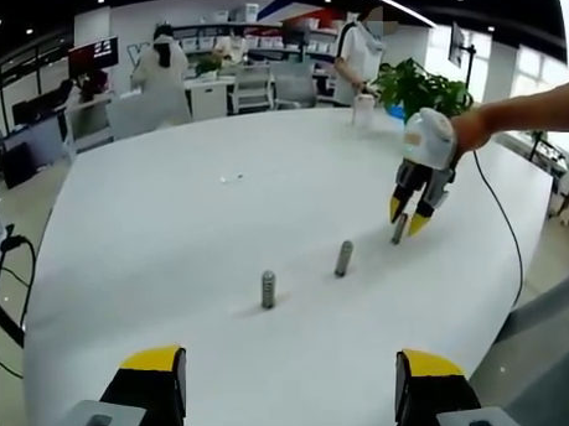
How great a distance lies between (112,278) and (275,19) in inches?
251.92

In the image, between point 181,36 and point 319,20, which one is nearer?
point 181,36

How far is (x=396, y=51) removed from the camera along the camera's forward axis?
16.744ft

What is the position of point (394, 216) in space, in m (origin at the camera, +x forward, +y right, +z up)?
(0.409, 0.183, -0.003)

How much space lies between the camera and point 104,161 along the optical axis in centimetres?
72.5

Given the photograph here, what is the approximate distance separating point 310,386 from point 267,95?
319.6 cm

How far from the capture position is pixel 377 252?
404mm

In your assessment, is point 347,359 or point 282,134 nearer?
point 347,359

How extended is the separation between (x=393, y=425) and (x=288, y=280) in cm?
23.2

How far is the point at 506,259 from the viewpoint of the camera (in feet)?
1.273

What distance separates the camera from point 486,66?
3.545 metres

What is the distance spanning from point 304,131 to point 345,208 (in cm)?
52.0

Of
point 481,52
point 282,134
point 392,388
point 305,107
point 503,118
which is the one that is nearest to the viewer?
point 392,388

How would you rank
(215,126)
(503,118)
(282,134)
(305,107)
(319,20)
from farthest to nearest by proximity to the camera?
(319,20) → (305,107) → (215,126) → (282,134) → (503,118)

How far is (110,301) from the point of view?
11.66 inches

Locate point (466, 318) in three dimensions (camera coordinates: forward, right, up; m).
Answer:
(0.286, 0.260, -0.147)

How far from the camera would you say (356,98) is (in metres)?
0.992

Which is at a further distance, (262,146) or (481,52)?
(481,52)

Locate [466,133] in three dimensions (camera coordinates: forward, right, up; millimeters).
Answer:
(292, 252, 118)

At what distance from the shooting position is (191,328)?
0.915 ft

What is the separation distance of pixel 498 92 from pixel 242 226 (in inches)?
228.74

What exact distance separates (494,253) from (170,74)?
260.4 centimetres

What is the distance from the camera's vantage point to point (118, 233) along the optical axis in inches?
16.54
